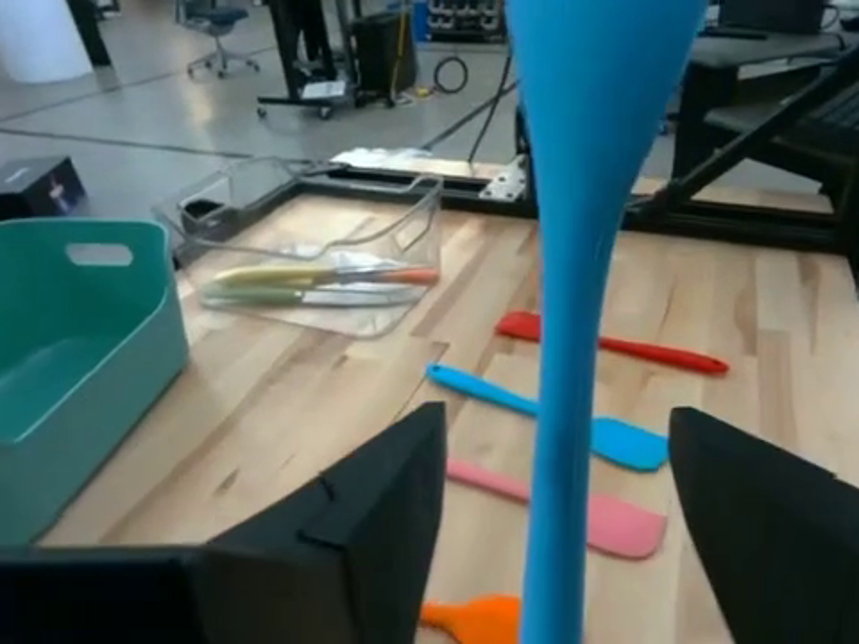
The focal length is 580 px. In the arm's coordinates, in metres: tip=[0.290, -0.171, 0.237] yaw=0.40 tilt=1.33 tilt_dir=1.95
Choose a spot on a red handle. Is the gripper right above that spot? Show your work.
Red handle: pixel (519, 324)
Going straight down, the gripper lands: below the picture
Offset right in the picture ≈ 0.019 m
Offset up in the picture ≈ 0.379 m
Picture right, in the arm's axes = (cos(yaw), sin(yaw)) = (cos(0.40), sin(0.40)) = (0.921, 0.389)
Picture up, in the arm's axes = (-sin(yaw), cos(yaw)) = (-0.389, 0.921)
Move = offset right · picture right + offset up · picture up = 0.019 · (0.921, 0.389) + 0.379 · (-0.389, 0.921) = (-0.130, 0.356) m
Goal = tip + move = (0.290, -0.171) + (-0.130, 0.356) = (0.160, 0.185) m
Length of the move = √((-0.130)² + 0.356²) = 0.379 m
Lined up (within 0.02 m)? 0.379 ≥ 0.02, so no
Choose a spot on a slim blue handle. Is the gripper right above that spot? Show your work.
Slim blue handle: pixel (459, 381)
Going straight down, the gripper lands: below the picture
Offset right in the picture ≈ -0.032 m
Offset up in the picture ≈ 0.286 m
Picture right, in the arm's axes = (cos(yaw), sin(yaw)) = (cos(0.40), sin(0.40)) = (0.921, 0.389)
Picture up, in the arm's axes = (-sin(yaw), cos(yaw)) = (-0.389, 0.921)
Move = offset right · picture right + offset up · picture up = -0.032 · (0.921, 0.389) + 0.286 · (-0.389, 0.921) = (-0.141, 0.251) m
Goal = tip + move = (0.290, -0.171) + (-0.141, 0.251) = (0.149, 0.080) m
Length of the move = √((-0.141)² + 0.251²) = 0.288 m
Lined up (within 0.02 m)? 0.288 ≥ 0.02, so no
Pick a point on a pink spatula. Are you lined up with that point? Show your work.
Pink spatula: pixel (627, 528)
Going straight down, the gripper lands: below the picture
Offset right in the picture ≈ 0.082 m
Offset up in the picture ≈ 0.149 m
Picture right, in the arm's axes = (cos(yaw), sin(yaw)) = (cos(0.40), sin(0.40)) = (0.921, 0.389)
Picture up, in the arm's axes = (-sin(yaw), cos(yaw)) = (-0.389, 0.921)
Move = offset right · picture right + offset up · picture up = 0.082 · (0.921, 0.389) + 0.149 · (-0.389, 0.921) = (0.018, 0.169) m
Goal = tip + move = (0.290, -0.171) + (0.018, 0.169) = (0.308, -0.002) m
Length of the move = √(0.018² + 0.169²) = 0.170 m
Lined up (within 0.02 m)? 0.170 ≥ 0.02, so no
